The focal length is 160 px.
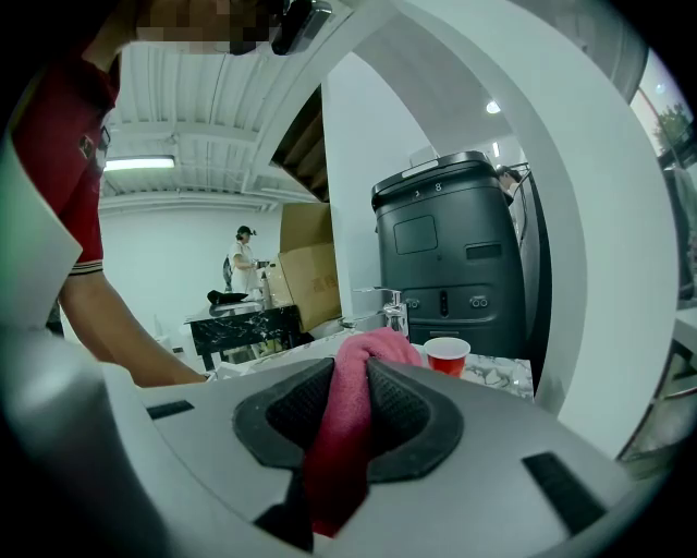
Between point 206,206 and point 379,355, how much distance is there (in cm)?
384.6

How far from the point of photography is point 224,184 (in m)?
2.367

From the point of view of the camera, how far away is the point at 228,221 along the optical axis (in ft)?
8.938

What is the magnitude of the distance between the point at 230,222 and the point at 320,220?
2.986m

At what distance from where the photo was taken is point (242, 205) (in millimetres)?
2782

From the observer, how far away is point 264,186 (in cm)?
254.3

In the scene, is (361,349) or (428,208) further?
(428,208)

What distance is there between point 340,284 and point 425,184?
61.0cm

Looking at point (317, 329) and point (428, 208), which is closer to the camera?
point (428, 208)

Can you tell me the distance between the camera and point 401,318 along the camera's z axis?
11.06 inches

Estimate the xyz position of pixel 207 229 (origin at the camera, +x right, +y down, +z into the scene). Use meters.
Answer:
(-2.724, -0.923, 2.470)

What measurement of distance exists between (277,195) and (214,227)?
138.9 cm

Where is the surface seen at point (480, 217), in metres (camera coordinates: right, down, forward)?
(0.413, -0.192, 0.423)

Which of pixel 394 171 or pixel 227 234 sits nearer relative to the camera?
pixel 394 171

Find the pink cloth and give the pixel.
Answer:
(345, 436)

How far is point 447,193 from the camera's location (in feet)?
1.557

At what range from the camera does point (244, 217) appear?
2.925m

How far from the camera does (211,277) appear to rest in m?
2.518
